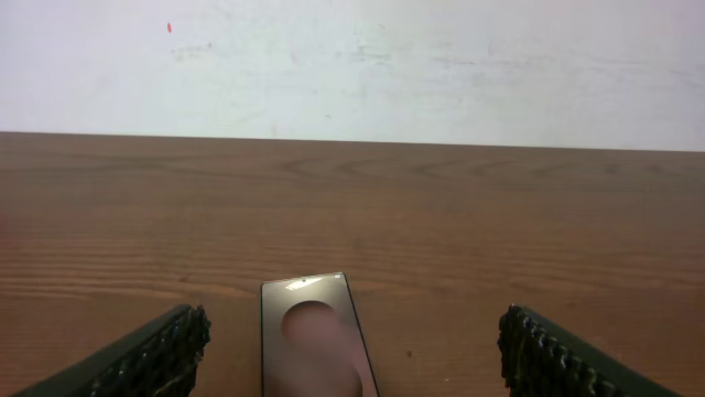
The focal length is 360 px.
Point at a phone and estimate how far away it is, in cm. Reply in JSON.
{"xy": [316, 365], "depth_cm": 25.5}
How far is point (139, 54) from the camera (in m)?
0.52
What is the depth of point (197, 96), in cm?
55.5
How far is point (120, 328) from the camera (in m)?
0.28
